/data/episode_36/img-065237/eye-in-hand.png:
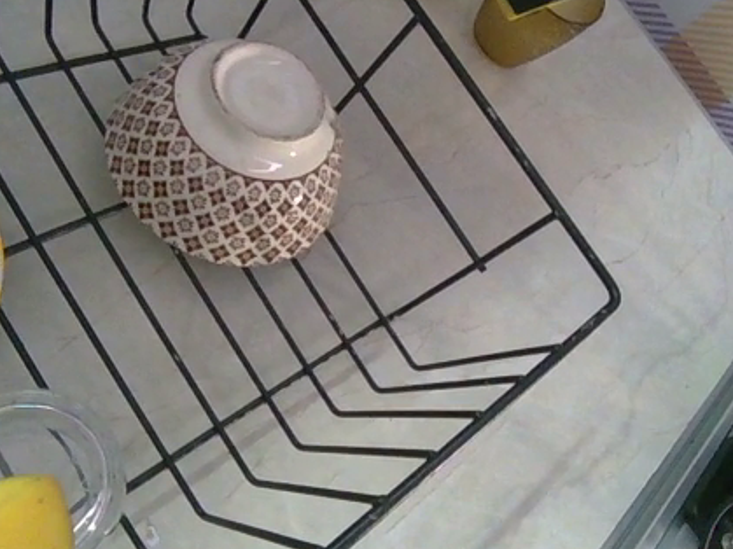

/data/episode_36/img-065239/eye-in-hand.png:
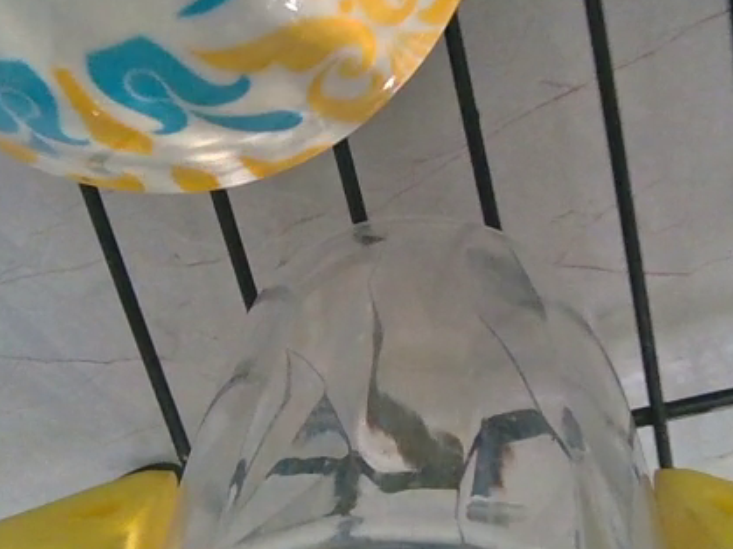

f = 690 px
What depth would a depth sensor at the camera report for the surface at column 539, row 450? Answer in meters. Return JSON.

{"estimate_m": 0.073}

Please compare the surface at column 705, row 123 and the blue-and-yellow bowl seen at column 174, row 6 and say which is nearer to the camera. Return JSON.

{"estimate": "blue-and-yellow bowl seen at column 174, row 6"}

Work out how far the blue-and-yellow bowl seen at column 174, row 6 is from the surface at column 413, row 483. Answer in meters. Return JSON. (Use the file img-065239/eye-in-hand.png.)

{"estimate_m": 0.060}

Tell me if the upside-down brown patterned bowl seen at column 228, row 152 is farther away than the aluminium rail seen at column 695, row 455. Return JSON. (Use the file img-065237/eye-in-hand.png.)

{"estimate": false}

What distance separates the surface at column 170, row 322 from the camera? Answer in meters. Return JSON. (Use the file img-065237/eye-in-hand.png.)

{"estimate_m": 0.335}

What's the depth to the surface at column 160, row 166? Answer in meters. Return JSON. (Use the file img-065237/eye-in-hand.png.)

{"estimate_m": 0.299}

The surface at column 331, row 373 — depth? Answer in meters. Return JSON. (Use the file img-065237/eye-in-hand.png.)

{"estimate_m": 0.362}

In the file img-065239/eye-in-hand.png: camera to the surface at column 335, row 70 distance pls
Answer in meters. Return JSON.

{"estimate_m": 0.104}

